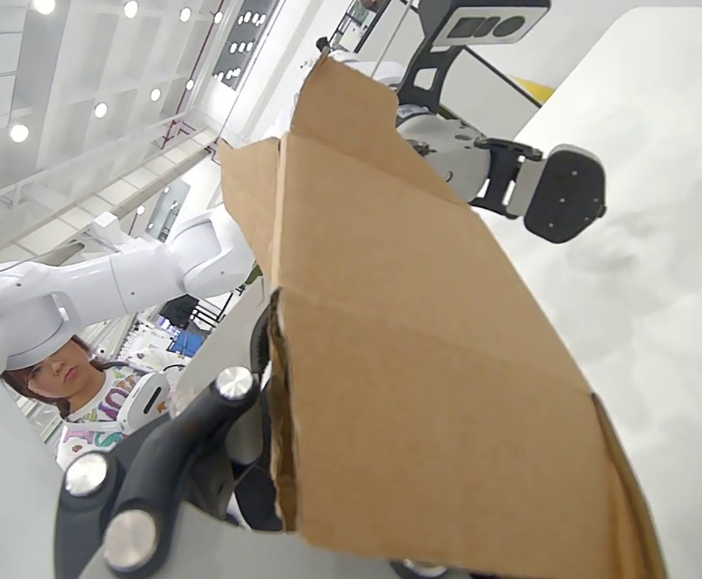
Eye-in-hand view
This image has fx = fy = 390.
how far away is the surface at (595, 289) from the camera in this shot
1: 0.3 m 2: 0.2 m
1
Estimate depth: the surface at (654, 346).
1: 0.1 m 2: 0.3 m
2
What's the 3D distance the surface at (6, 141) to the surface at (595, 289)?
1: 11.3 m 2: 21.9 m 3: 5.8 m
3
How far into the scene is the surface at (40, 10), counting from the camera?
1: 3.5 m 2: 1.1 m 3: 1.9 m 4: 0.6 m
1
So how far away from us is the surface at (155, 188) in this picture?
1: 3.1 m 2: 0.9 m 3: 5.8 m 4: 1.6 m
3
